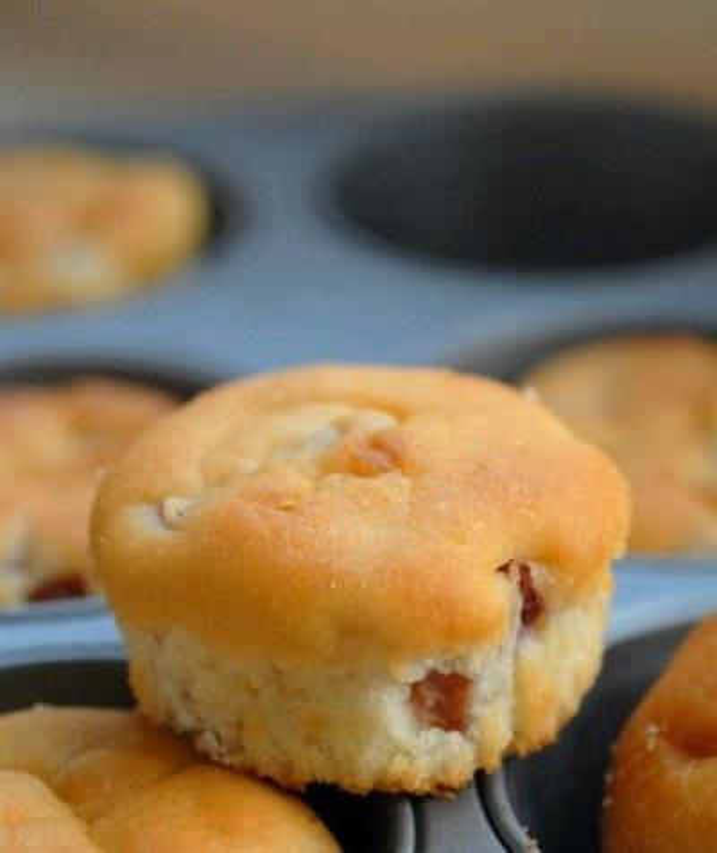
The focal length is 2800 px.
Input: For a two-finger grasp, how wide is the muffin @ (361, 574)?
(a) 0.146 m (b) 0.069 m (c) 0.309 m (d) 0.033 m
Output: (b)
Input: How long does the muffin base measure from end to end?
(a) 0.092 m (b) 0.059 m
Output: (b)
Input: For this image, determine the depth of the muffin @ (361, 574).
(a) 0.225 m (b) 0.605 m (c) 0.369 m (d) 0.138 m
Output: (c)
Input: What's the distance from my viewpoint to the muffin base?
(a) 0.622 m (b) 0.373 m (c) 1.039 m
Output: (b)
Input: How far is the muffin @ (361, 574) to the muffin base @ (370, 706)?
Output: 0.018 m
